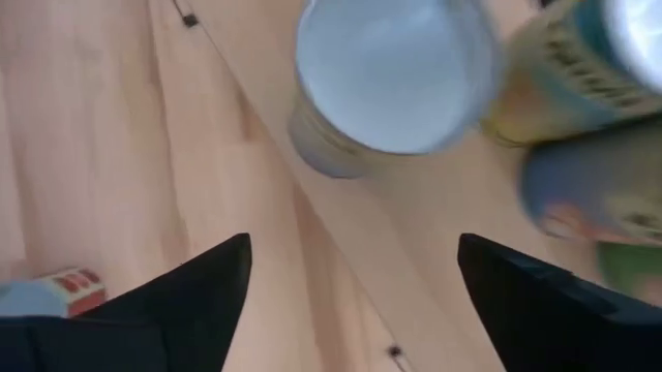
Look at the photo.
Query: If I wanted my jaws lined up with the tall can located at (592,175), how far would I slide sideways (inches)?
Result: Should be 4.8 in right.
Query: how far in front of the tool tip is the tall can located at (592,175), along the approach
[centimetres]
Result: Roughly 6.3 cm.
